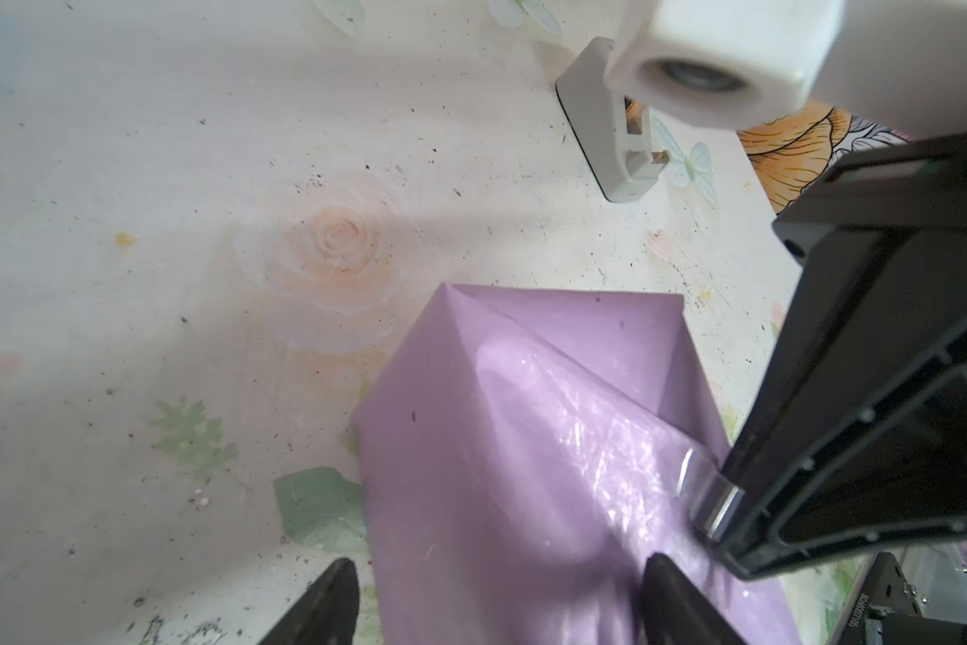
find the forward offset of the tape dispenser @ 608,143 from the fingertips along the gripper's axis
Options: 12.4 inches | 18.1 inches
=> 12.4 inches
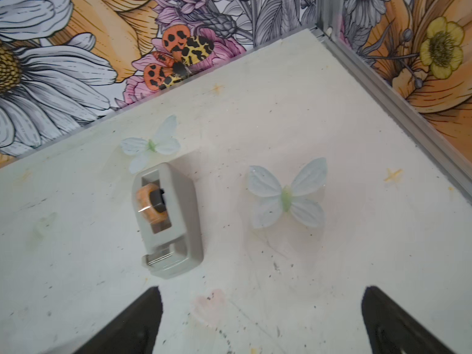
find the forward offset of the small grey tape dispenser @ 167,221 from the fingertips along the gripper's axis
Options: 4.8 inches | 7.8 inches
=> 4.8 inches
